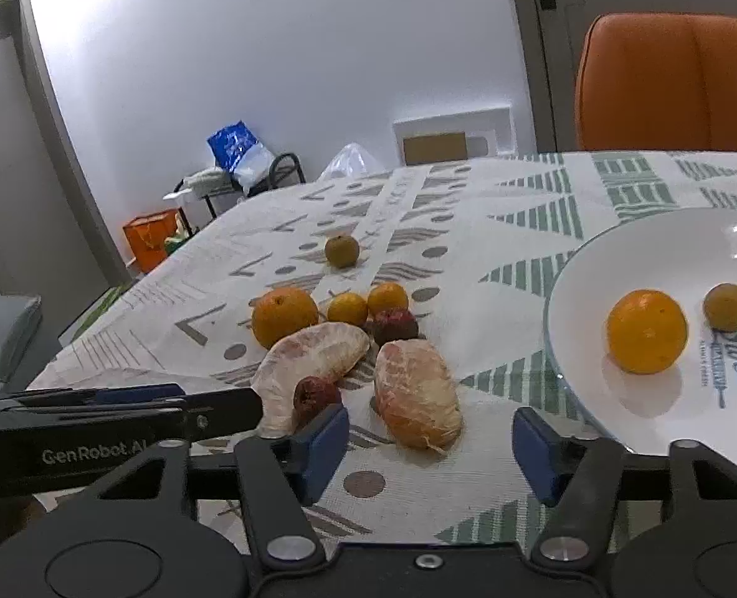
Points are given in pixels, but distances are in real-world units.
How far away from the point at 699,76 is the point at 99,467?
824 millimetres

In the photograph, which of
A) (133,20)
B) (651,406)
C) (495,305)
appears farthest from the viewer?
(133,20)

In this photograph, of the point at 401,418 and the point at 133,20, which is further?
the point at 133,20

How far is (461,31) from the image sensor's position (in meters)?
1.409

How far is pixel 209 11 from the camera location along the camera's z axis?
165.8 centimetres

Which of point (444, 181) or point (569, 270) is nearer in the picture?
point (569, 270)

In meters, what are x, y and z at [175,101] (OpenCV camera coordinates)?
(-0.962, -0.946, 1.975)

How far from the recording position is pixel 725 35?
1.590 feet

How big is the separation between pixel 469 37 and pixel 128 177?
6.487ft

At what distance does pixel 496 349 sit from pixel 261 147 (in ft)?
6.127

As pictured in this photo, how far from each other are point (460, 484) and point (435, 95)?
1.641 meters

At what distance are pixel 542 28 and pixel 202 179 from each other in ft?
4.954

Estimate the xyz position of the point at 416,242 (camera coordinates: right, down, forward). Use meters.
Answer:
(0.036, -0.043, 0.346)

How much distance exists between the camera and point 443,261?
0.318m

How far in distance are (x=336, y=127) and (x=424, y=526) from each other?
1810 mm

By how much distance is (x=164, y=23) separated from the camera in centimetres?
175.1

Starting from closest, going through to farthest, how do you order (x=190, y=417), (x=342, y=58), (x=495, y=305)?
(x=190, y=417)
(x=495, y=305)
(x=342, y=58)

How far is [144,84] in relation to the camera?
1.976m

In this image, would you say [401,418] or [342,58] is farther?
[342,58]

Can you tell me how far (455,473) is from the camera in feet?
0.589

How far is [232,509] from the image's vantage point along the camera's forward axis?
192 millimetres

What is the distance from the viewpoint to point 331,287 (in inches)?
12.95

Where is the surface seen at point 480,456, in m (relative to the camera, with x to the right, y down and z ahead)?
(0.046, 0.066, 0.182)
